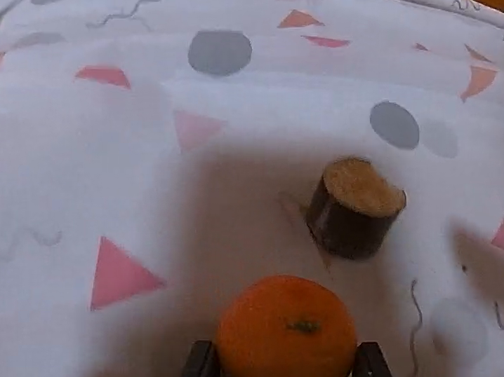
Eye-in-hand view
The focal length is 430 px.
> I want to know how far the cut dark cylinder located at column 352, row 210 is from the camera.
The depth is 15.1 cm.
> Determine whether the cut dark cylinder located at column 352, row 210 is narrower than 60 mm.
Yep.
